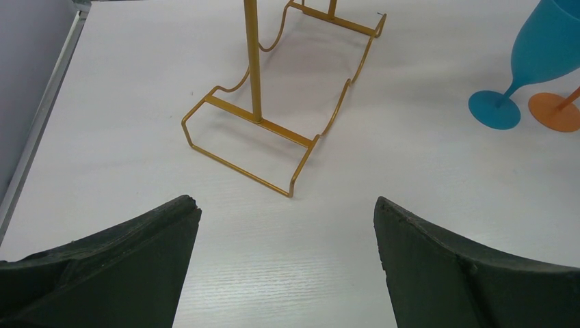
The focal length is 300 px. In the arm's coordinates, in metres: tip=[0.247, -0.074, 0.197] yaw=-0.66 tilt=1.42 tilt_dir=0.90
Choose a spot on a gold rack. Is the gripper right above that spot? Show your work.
Gold rack: pixel (252, 116)
Where the gripper would land: (286, 274)
Error right in the picture ~ -0.042 m
Error up in the picture ~ 0.167 m
Picture right, in the arm's axes = (cos(yaw), sin(yaw)) = (cos(-0.66), sin(-0.66)) = (0.790, -0.613)
Picture up, in the arm's axes = (-sin(yaw), cos(yaw)) = (0.613, 0.790)
Move = error right * picture right + error up * picture up = -0.042 * (0.790, -0.613) + 0.167 * (0.613, 0.790) = (0.069, 0.158) m
New position = tip + move = (0.247, -0.074) + (0.069, 0.158) = (0.316, 0.084) m
Length of the move = sqrt(0.069**2 + 0.158**2) = 0.172 m
Lined up (within 0.02 m)? 0.172 >= 0.02, so no
